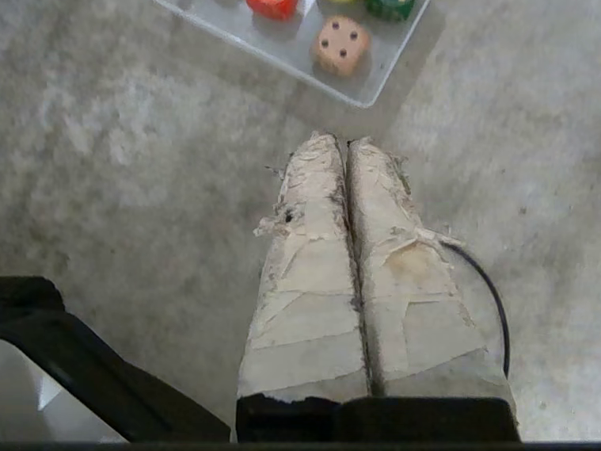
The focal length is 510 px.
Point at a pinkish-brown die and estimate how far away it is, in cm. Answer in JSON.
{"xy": [344, 39], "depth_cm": 51.9}
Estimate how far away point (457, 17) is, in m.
0.56
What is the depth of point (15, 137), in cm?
59.0
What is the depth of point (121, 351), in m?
0.58
